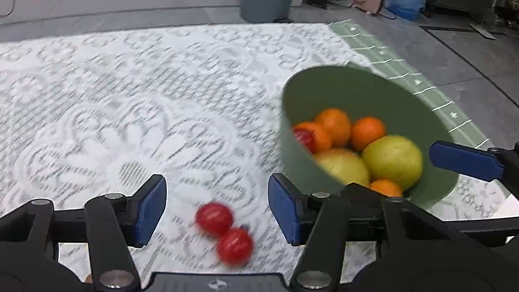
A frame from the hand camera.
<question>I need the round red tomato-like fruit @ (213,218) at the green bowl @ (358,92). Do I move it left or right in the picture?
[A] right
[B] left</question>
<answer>[A]</answer>
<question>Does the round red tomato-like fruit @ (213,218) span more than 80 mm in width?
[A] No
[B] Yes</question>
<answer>[A]</answer>
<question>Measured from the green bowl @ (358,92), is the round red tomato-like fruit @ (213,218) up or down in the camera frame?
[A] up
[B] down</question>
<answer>[B]</answer>
